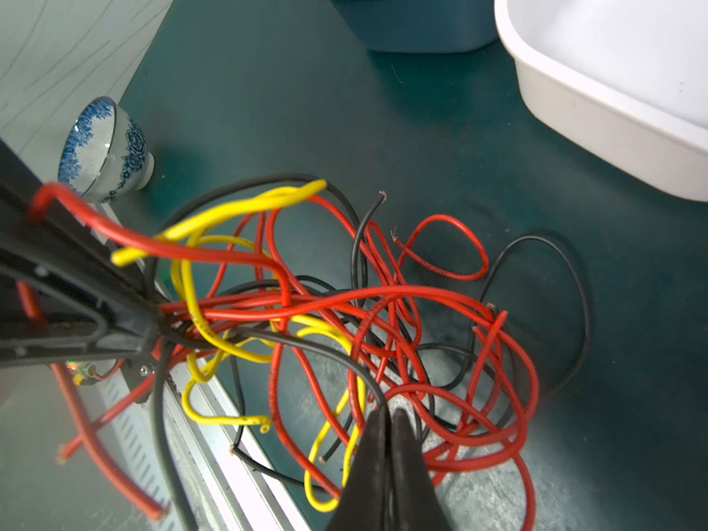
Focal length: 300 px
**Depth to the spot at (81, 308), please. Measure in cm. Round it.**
10

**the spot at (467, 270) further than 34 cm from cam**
no

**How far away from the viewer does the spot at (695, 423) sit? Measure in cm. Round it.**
12

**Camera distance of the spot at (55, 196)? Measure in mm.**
92

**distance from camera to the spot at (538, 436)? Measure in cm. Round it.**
15

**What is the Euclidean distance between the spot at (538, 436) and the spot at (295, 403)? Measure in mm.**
164

